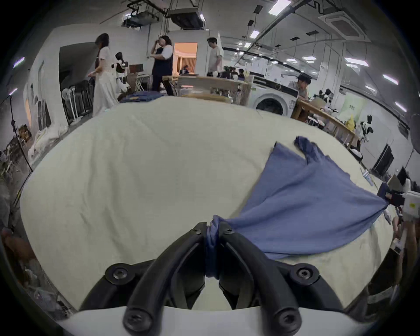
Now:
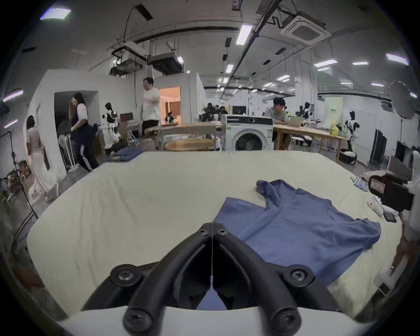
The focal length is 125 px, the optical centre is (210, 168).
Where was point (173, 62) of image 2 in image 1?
[195, 17]
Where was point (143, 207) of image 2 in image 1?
[183, 139]
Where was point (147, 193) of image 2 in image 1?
[183, 127]
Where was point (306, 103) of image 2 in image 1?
[328, 90]
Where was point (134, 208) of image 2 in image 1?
[171, 139]
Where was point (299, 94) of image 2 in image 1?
[321, 79]
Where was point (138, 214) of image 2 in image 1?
[179, 145]
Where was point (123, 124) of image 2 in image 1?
[132, 75]
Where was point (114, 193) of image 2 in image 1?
[139, 125]
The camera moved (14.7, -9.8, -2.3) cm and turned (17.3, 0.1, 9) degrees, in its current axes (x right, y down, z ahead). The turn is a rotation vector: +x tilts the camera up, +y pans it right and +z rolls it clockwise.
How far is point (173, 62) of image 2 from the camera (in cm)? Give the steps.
In image 1: (195, 17)
Lens distortion: too large to triangulate
Estimated depth ≈ 372.8 cm
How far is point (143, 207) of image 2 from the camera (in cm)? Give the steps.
In image 1: (183, 139)
Lens distortion: too large to triangulate
Estimated depth ≈ 37.1 cm
